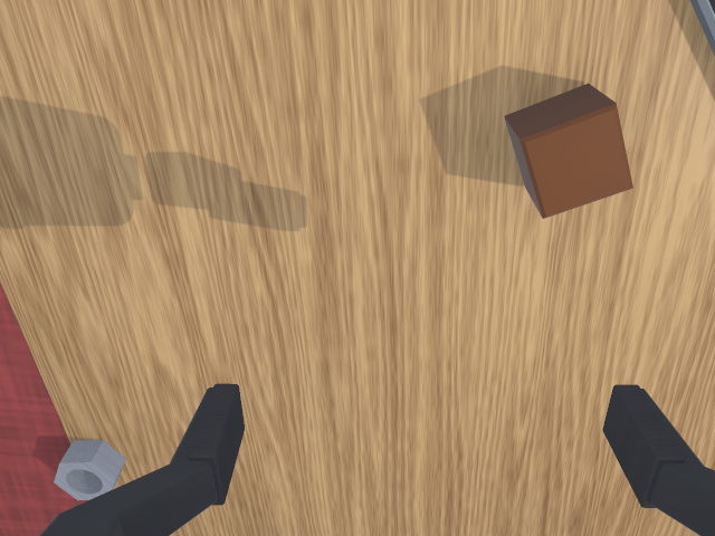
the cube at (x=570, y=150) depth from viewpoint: 0.162 m.
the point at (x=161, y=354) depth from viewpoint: 0.241 m.
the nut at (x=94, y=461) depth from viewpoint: 0.258 m.
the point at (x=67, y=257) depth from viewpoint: 0.219 m.
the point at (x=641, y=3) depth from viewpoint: 0.167 m.
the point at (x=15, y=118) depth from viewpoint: 0.192 m.
